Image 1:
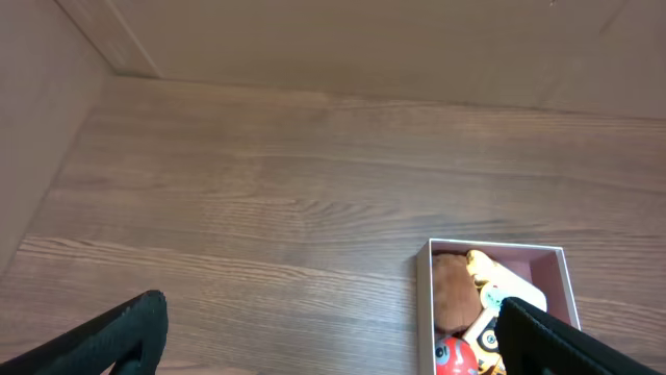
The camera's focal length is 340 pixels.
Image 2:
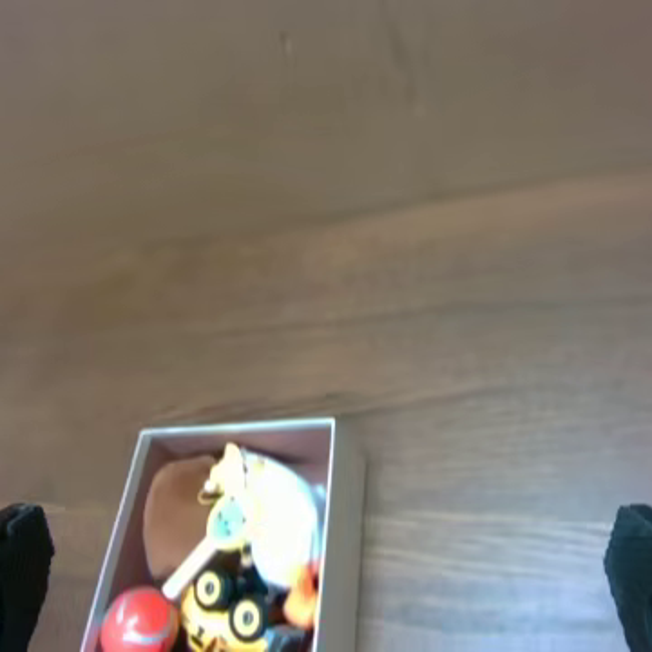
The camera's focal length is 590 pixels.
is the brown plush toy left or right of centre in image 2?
Left
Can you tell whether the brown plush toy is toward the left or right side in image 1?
Right
